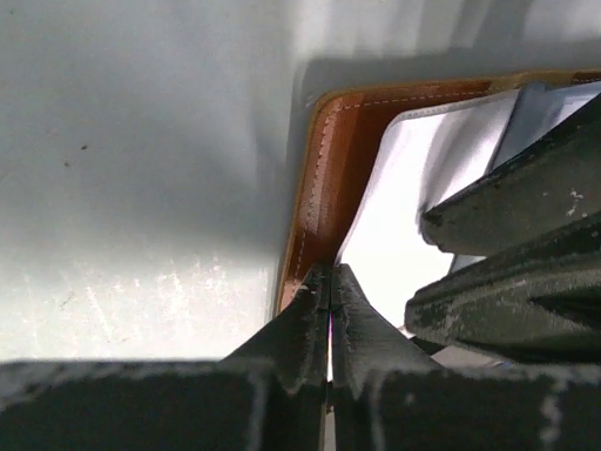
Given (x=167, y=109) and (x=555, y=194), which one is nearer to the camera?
(x=167, y=109)

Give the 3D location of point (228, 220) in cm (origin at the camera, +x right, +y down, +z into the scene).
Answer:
(-1.8, -0.1, 12.6)

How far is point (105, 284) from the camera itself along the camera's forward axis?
119 millimetres

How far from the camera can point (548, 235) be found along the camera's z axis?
10.8 centimetres

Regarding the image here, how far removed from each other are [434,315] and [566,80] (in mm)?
97

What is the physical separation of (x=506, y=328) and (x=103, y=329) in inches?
3.86

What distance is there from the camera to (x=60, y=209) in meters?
0.102

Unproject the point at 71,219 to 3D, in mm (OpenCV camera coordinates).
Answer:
(-46, -1, 105)

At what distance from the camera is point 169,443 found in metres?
0.032

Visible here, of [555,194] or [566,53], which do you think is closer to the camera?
[555,194]

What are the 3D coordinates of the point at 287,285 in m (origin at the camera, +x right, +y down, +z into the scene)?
(-0.004, 0.018, 0.150)

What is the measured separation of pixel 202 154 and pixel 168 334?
0.054 meters

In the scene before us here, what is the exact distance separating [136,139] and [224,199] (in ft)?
0.088

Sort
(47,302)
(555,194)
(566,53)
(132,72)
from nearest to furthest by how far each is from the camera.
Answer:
(132,72) < (47,302) < (555,194) < (566,53)

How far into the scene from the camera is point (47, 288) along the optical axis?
0.366 ft

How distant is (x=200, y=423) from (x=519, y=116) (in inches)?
6.03

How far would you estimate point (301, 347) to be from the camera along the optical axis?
0.087 m

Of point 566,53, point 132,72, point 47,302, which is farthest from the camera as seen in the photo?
point 566,53

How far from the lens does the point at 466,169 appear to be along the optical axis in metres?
0.162

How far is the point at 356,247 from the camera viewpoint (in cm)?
15.6

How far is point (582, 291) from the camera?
0.105 m

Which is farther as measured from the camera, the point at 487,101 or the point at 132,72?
the point at 487,101

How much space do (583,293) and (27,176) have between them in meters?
0.114
